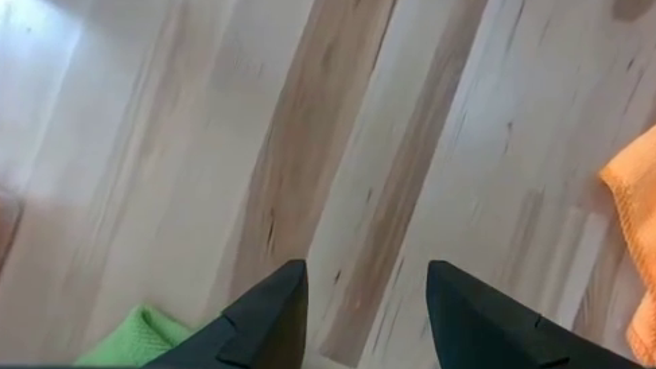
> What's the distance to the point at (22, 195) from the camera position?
Somewhere near 0.265m.
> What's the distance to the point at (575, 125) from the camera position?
Somewhere near 0.211m.
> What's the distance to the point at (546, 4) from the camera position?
Somewhere near 0.220m.
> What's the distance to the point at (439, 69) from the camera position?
Somewhere near 0.227m.
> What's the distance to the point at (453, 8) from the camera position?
Somewhere near 0.229m.
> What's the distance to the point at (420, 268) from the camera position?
Somewhere near 0.217m.
